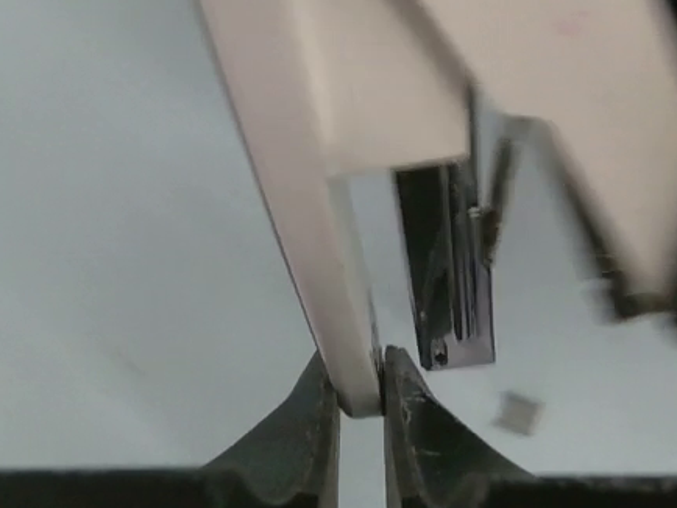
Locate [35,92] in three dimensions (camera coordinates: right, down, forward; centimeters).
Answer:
(-15.8, -8.4, 33.0)

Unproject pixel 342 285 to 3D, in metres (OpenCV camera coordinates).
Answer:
(0.001, 0.005, 0.092)

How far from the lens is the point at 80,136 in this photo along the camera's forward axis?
0.317m

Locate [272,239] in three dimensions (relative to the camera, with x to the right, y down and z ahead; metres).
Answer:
(-0.029, -0.006, 0.273)

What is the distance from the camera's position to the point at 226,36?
0.068 m

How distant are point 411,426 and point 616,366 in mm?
152

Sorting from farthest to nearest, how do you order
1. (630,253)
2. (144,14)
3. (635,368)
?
(144,14) → (635,368) → (630,253)

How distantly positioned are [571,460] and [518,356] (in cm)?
4.3

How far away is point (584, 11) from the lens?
0.222ft

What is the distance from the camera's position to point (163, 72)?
0.980 ft

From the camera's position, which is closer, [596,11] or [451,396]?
[596,11]

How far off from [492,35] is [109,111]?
0.277 meters

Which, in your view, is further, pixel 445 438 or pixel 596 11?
pixel 445 438

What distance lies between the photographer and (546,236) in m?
0.228

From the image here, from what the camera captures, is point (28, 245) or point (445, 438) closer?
point (445, 438)

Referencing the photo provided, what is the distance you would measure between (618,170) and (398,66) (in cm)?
3.3

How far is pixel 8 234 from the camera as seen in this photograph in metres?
0.334

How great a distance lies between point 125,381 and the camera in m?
0.300

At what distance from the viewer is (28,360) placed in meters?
0.325

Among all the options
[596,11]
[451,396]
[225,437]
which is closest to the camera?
[596,11]

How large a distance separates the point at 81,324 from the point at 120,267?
3.8 centimetres

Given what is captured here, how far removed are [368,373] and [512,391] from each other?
14.1 cm

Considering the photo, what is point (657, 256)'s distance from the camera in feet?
0.289
